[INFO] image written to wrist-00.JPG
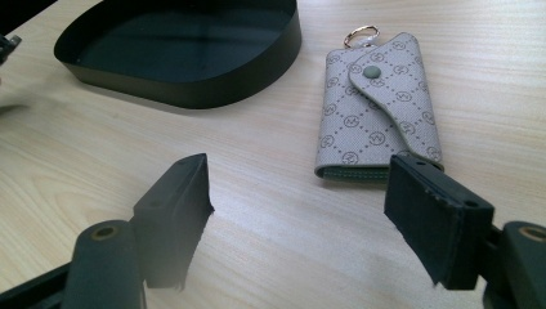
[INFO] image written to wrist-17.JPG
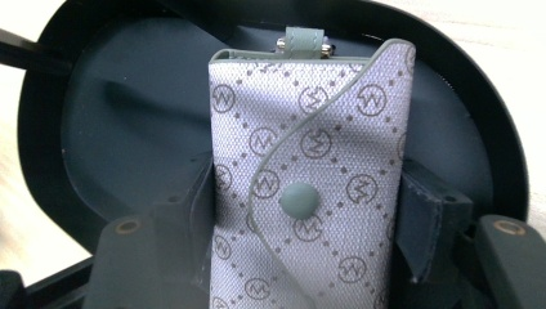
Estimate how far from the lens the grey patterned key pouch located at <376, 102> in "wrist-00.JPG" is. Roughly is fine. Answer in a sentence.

The camera is separated from the grey patterned key pouch located at <376, 102> in "wrist-00.JPG" by 0.16 meters.

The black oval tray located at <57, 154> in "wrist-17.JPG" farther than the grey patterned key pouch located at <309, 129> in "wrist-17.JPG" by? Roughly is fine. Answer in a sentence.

The camera's distance to the black oval tray located at <57, 154> in "wrist-17.JPG" is greater than its distance to the grey patterned key pouch located at <309, 129> in "wrist-17.JPG" by 0.14 meters.

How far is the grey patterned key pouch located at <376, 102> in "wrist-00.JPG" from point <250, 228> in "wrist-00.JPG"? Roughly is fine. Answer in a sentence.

The straight-line distance between the grey patterned key pouch located at <376, 102> in "wrist-00.JPG" and point <250, 228> in "wrist-00.JPG" is 0.10 meters.

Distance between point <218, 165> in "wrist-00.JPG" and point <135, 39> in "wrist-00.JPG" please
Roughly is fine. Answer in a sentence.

As the crow flies, point <218, 165> in "wrist-00.JPG" to point <135, 39> in "wrist-00.JPG" is 0.24 meters.

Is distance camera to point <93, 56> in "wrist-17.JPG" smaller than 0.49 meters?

Yes

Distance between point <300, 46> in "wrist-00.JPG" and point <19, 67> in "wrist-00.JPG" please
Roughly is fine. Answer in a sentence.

As the crow flies, point <300, 46> in "wrist-00.JPG" to point <19, 67> in "wrist-00.JPG" is 0.39 meters.

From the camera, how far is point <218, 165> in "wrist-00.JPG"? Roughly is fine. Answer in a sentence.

Seen from the camera, point <218, 165> in "wrist-00.JPG" lies at a depth of 0.19 meters.

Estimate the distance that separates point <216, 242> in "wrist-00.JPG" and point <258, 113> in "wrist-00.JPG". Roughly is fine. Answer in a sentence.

Taking depth into account, point <216, 242> in "wrist-00.JPG" and point <258, 113> in "wrist-00.JPG" are 0.10 meters apart.

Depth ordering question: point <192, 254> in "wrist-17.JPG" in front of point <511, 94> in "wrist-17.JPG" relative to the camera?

Yes

